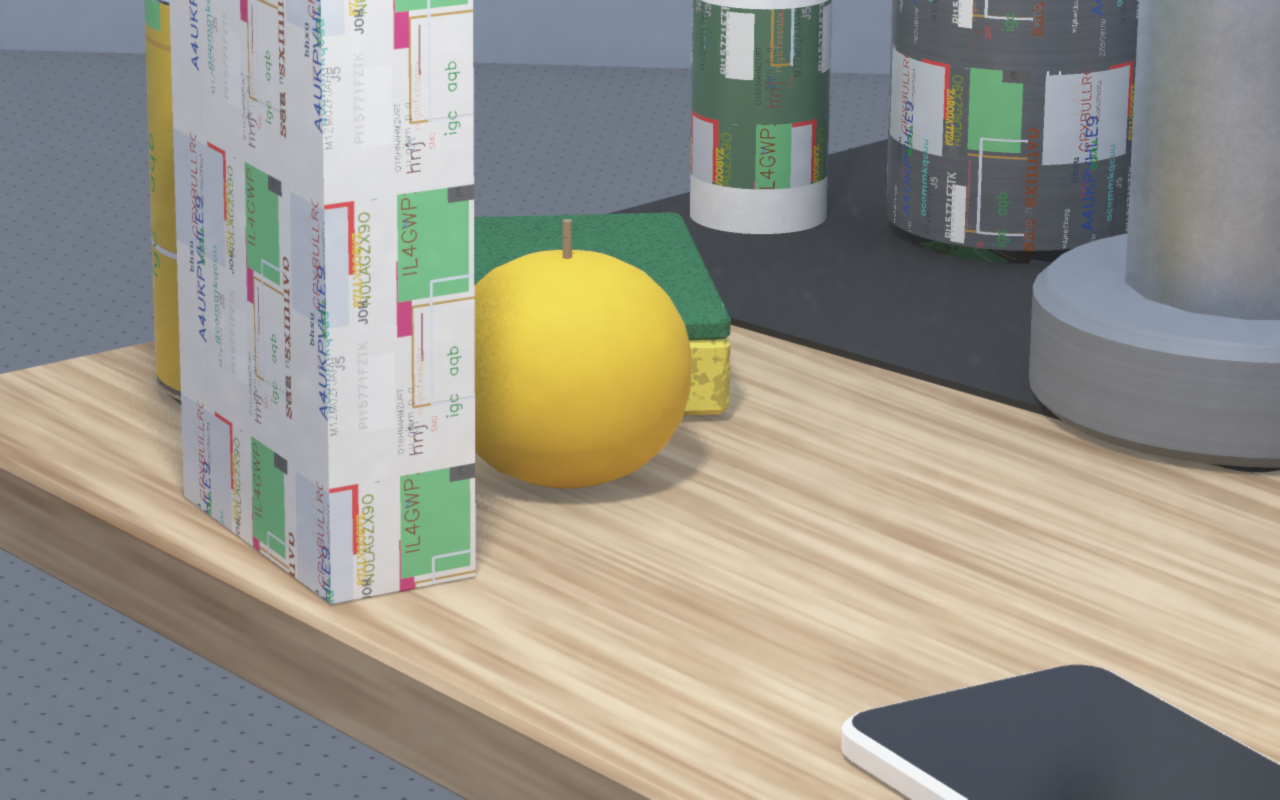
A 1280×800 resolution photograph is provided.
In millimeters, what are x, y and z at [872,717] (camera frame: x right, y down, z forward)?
(52, 71, 881)

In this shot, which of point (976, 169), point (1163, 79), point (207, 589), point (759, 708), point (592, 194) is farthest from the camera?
point (592, 194)

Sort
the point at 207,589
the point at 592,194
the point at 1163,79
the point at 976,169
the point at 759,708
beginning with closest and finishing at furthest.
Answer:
the point at 759,708 → the point at 207,589 → the point at 1163,79 → the point at 976,169 → the point at 592,194

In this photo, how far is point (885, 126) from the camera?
4.17 meters

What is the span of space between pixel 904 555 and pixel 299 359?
16.5cm

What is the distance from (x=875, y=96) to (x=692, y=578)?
3342mm

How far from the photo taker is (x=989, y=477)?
1.06 m

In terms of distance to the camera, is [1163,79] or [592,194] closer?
[1163,79]

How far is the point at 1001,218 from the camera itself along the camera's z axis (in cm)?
123.8

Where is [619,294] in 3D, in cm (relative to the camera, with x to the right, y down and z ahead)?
(-0.5, -2.8, 102.5)

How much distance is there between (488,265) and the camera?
44.90 inches

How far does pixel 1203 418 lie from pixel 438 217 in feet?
0.77

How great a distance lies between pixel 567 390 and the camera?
1015mm

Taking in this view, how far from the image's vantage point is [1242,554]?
100.6 cm

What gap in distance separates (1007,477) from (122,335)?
2.45 m

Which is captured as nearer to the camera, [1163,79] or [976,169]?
[1163,79]

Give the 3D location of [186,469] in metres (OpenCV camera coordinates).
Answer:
(-0.119, 0.018, 1.034)

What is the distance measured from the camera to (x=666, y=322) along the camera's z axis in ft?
3.38

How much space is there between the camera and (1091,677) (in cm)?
90.5

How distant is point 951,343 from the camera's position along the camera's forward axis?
116.7cm

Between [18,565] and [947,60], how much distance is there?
1.78 meters

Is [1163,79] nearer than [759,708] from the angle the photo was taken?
No

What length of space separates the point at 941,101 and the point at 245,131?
13.05 inches
